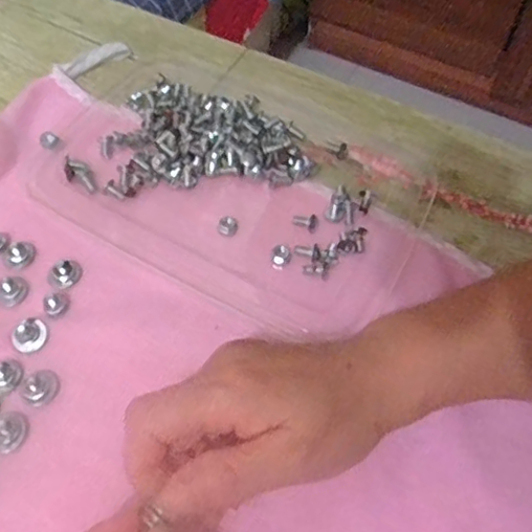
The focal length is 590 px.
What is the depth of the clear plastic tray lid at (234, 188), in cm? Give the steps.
Edges: (55, 76), (429, 292)
Physical size ≈ 28.2 cm
Size in the image = sqrt((429 - 55)^2 + (292 - 76)^2) = 432 px
Depth = focal length * physical size / size in the image = 590 * 28.2 / 432 = 38.5 cm
